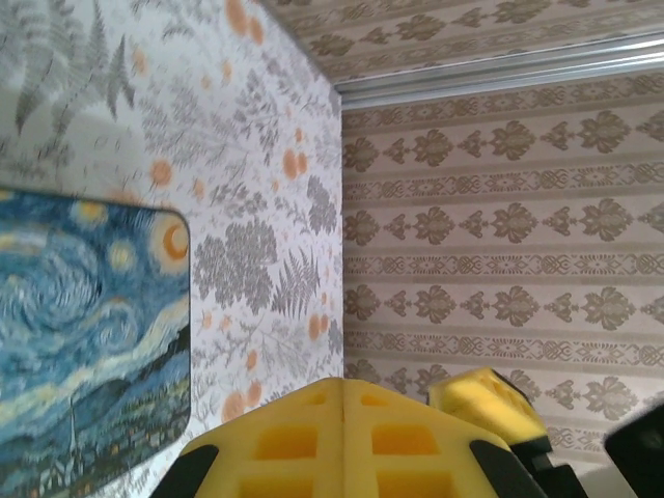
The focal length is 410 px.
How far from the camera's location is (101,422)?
0.581ft

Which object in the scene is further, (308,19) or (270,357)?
(308,19)

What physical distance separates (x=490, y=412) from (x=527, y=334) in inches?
21.95

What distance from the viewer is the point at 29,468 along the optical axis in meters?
0.149

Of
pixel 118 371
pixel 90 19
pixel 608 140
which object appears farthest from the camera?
pixel 608 140

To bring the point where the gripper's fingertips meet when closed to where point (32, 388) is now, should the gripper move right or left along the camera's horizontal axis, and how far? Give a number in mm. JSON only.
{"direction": "left", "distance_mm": 115}

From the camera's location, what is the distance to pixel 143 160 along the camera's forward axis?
298 mm

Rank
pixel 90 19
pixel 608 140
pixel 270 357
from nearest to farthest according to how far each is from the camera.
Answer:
1. pixel 90 19
2. pixel 270 357
3. pixel 608 140

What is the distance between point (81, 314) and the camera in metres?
0.169

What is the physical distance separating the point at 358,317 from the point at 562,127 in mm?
483

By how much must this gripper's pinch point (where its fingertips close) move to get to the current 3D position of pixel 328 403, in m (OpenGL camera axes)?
(-0.003, 0.005, 0.016)

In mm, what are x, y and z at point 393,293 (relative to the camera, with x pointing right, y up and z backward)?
(108, -80, -750)

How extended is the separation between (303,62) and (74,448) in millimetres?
548

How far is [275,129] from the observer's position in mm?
497

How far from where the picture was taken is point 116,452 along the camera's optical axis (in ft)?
0.606

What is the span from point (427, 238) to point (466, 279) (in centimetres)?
9.9

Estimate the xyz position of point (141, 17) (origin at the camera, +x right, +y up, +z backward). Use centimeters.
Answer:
(-14.4, 17.3, -29.7)

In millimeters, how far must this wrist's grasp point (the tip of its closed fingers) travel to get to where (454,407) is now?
108

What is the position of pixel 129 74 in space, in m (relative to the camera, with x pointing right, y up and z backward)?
(-0.148, 0.125, -0.286)

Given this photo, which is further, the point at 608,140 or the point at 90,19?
the point at 608,140

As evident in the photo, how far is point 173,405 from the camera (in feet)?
0.722

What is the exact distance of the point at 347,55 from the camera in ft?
2.167

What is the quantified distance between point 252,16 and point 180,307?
0.367m

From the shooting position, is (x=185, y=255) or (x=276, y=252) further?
(x=276, y=252)

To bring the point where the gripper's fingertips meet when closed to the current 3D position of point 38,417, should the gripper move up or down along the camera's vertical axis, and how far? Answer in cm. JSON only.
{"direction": "down", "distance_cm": 3.0}

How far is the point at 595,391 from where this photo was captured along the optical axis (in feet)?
2.103

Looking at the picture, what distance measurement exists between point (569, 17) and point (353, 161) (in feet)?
1.311
